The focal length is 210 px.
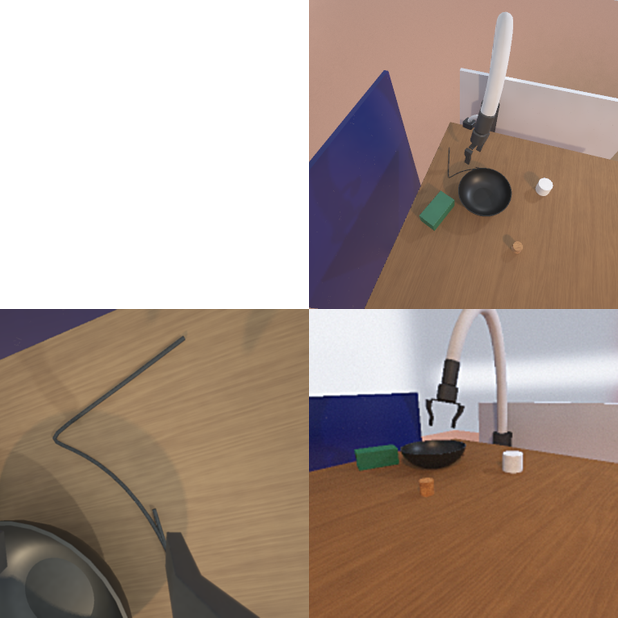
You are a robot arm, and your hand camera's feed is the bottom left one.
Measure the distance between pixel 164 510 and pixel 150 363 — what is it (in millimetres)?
130

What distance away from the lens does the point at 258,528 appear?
0.177 metres

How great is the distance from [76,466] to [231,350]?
0.168 metres

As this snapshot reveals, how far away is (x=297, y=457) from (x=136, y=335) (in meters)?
0.168

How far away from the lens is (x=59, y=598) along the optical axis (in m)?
0.208

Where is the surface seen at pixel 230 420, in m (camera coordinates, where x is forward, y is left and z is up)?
(0.174, -0.063, 0.035)

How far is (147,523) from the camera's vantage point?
192 mm

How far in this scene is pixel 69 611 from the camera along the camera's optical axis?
0.208 m

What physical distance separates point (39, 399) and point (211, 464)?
17.4 cm

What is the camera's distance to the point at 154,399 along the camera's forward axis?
0.598ft

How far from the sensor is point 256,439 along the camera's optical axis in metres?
0.172

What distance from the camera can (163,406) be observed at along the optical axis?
182 mm

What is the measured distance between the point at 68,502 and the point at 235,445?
16.5 centimetres

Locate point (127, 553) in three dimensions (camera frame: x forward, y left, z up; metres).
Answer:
(0.197, 0.026, -0.086)

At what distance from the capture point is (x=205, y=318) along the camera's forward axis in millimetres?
171

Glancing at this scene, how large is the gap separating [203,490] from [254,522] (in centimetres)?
5.0

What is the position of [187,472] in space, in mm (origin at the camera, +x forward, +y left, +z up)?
(183, -28, -8)

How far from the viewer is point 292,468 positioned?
0.169 m
